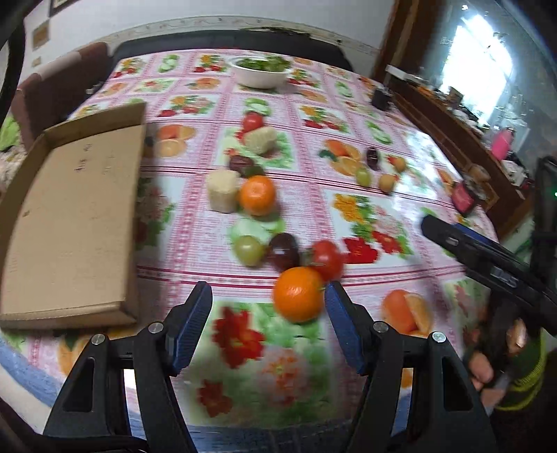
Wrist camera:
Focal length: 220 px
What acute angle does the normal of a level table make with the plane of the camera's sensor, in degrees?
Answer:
52
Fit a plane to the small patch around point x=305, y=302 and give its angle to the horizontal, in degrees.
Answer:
35
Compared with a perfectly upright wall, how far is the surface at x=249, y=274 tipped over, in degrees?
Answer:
90
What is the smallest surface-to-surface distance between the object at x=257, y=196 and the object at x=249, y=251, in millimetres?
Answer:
27
